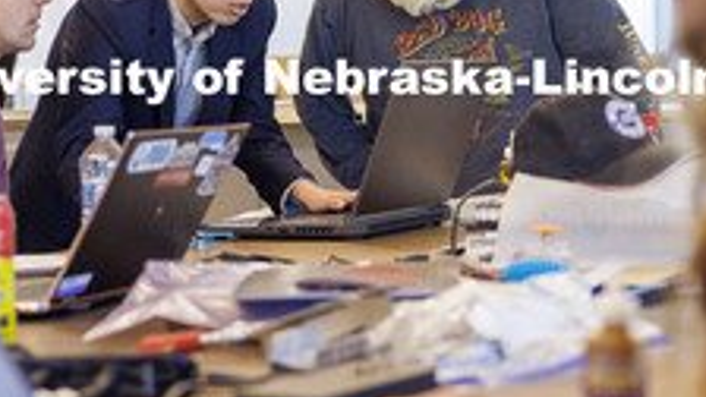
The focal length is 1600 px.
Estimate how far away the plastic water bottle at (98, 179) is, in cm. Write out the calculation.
Endpoints: (113, 125), (82, 224)
Actual size ~ 18.5 cm
Size in pixels = sqrt((113 - 82)**2 + (224 - 125)**2) = 104 px
Depth = focal length * actual size / size in pixels = 1600 * 18.5 / 104 = 284.6 cm
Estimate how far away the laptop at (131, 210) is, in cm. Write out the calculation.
Endpoints: (17, 309), (243, 127)
Actual size ~ 37.8 cm
Size in pixels = sqrt((243 - 17)**2 + (309 - 127)**2) = 290 px
Depth = focal length * actual size / size in pixels = 1600 * 37.8 / 290 = 208.6 cm
